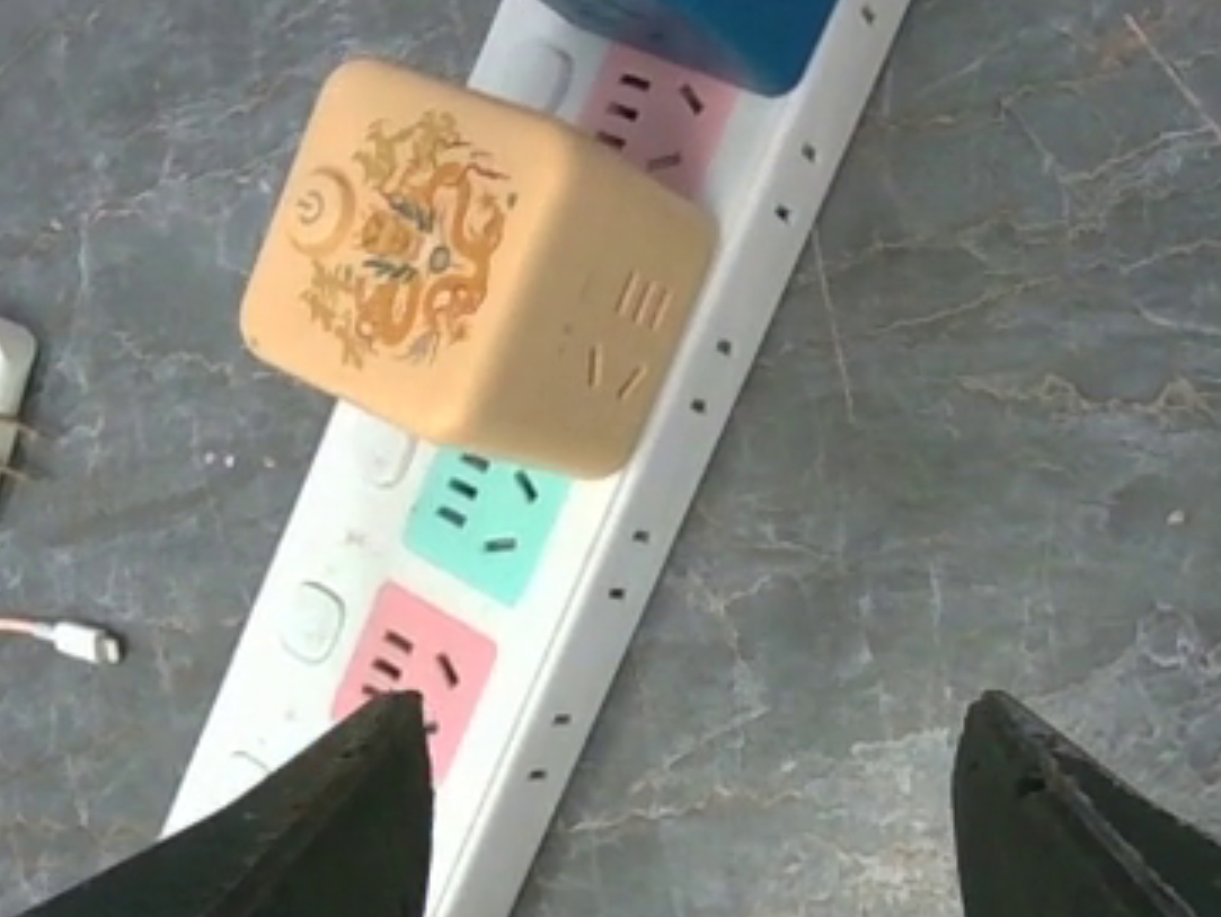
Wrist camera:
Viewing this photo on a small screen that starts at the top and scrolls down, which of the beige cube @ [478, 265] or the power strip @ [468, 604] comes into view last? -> the power strip
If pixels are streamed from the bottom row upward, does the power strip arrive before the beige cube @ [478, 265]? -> yes
